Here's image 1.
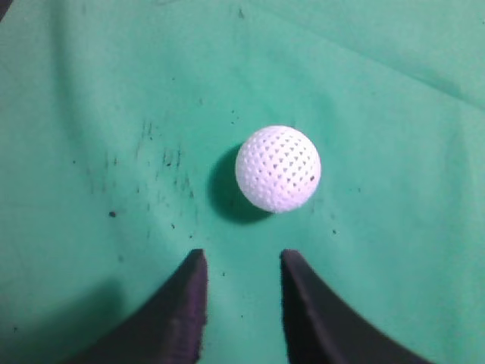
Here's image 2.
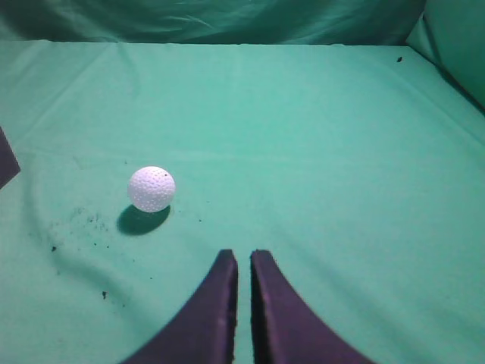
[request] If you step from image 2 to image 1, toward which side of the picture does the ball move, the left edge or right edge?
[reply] right edge
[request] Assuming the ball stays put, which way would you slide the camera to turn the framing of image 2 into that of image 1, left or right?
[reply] left
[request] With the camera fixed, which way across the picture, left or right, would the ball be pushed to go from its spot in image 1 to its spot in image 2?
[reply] left
